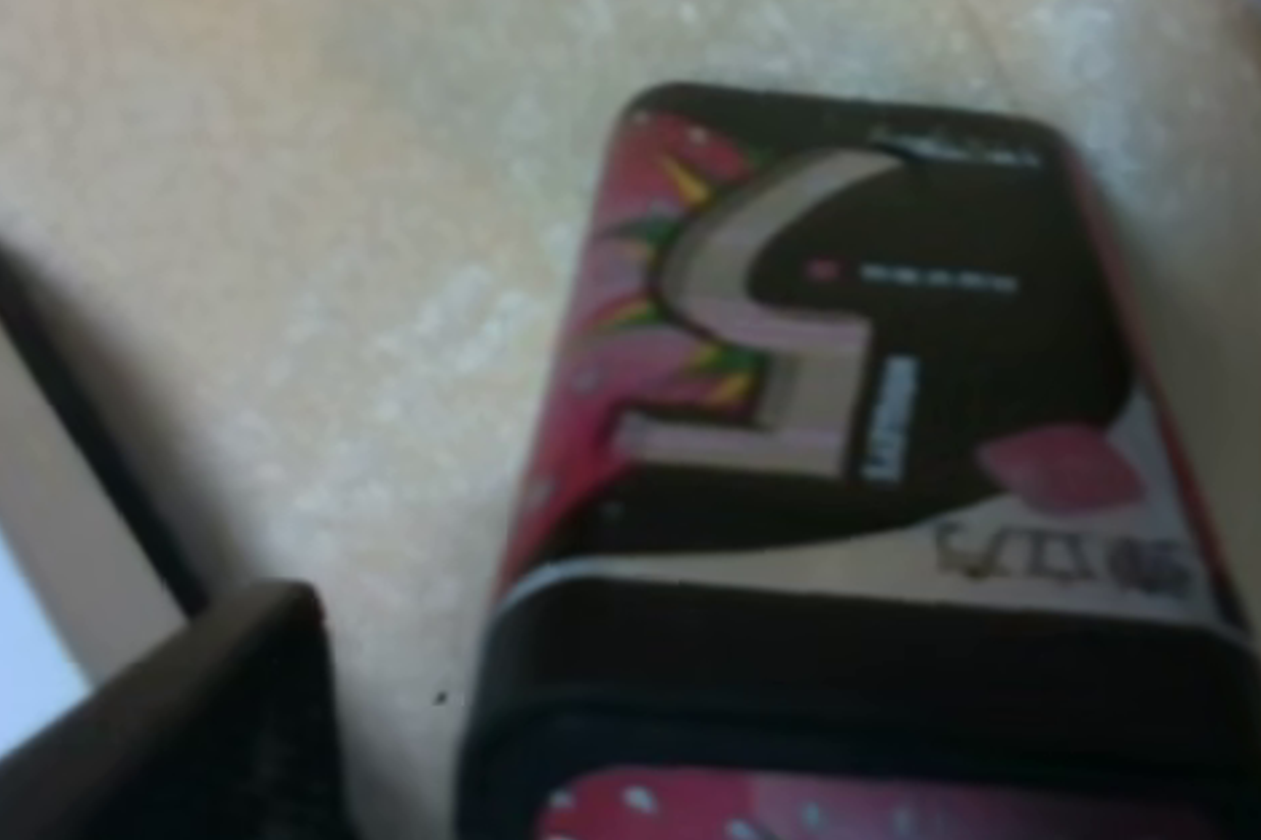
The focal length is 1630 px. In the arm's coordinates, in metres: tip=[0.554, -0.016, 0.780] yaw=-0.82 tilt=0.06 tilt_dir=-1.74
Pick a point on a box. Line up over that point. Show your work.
Box: at (867, 519)
Spot straight below the gripper: (853, 393)
Gap right in the picture ≈ -0.004 m
Gap up in the picture ≈ 0.028 m, ignoring height (the point only appears below the landing spot because of the viewpoint)
Picture right, in the arm's axes = (cos(yaw), sin(yaw)) = (cos(-0.82), sin(-0.82)) = (0.682, -0.731)
Picture up, in the arm's axes = (-sin(yaw), cos(yaw)) = (0.731, 0.682)
Move = gap right · picture right + gap up · picture up = -0.004 · (0.682, -0.731) + 0.028 · (0.731, 0.682) = (0.018, 0.022) m
Goal = tip + move = (0.554, -0.016) + (0.018, 0.022) = (0.572, 0.006) m
Distance to move = √(0.018² + 0.022²) = 0.028 m
Already lined up (within 0.02 m)? 0.028 ≥ 0.02, so no
